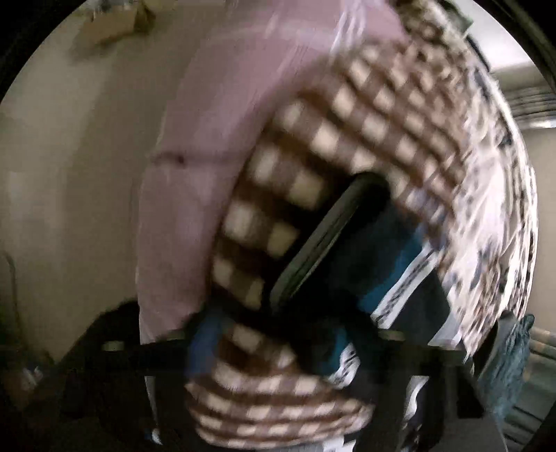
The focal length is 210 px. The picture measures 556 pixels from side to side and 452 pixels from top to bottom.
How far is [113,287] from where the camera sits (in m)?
0.422

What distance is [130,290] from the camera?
442 mm

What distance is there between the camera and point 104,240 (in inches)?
16.72

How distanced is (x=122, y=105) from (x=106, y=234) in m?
0.334

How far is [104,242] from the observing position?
425 millimetres

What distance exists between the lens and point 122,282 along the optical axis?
437mm

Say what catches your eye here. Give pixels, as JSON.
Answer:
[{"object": "pink cloth", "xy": [215, 139]}, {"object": "brown checked cloth", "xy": [312, 145]}, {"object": "sweater", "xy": [403, 278]}]

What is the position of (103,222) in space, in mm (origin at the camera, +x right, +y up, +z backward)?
(-466, 40, -419)

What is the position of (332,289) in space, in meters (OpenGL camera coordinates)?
(0.028, -0.027, -0.107)

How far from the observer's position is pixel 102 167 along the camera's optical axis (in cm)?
38.4

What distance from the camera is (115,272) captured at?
17.06 inches

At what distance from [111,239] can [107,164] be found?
197 mm

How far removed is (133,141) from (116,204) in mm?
166

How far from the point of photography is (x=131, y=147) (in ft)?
1.286
